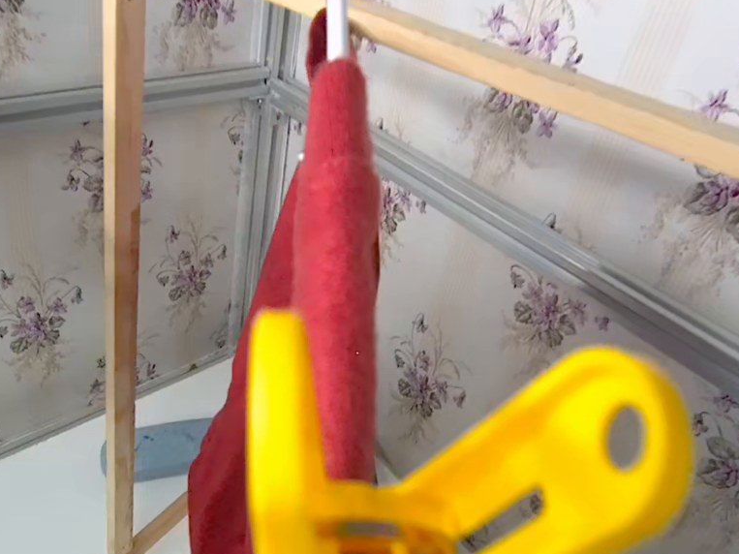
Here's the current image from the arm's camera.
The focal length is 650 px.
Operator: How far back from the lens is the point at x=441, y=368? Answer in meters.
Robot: 0.804 m
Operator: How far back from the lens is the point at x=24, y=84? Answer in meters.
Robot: 0.645 m
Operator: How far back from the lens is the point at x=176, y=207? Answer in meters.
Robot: 0.858 m
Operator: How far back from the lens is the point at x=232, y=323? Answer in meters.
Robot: 1.029 m
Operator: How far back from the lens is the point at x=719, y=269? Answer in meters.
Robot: 0.565 m
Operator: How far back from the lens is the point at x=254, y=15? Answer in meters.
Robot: 0.800 m
